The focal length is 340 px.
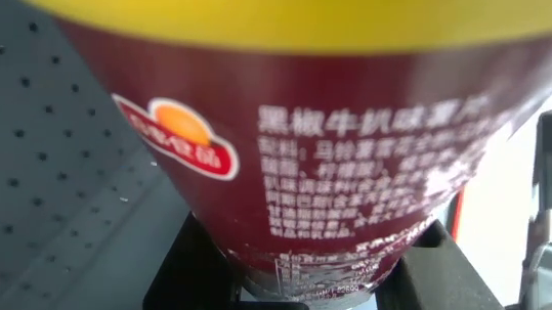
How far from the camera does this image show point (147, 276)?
28.9 cm

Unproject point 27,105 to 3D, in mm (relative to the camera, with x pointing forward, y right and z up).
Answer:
(216, -160, 32)

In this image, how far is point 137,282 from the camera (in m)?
0.286

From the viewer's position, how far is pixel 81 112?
0.829ft

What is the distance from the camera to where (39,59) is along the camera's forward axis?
0.215 metres

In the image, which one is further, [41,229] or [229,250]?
[41,229]

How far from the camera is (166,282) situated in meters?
0.070

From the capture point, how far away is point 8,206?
0.221 m

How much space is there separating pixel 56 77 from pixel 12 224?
0.344ft

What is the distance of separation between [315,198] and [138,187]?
0.316 meters

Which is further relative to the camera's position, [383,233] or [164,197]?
[164,197]

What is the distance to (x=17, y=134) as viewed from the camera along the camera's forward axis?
0.219 meters

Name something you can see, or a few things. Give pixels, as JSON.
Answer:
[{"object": "held can", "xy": [327, 147]}]

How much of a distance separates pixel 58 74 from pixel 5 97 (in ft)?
0.120

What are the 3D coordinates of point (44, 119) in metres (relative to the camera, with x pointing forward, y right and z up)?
(0.229, -0.158, 0.024)

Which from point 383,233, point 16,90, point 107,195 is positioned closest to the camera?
point 383,233

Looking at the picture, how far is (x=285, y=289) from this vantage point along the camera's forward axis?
0.071 m

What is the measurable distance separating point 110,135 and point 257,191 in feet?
0.906
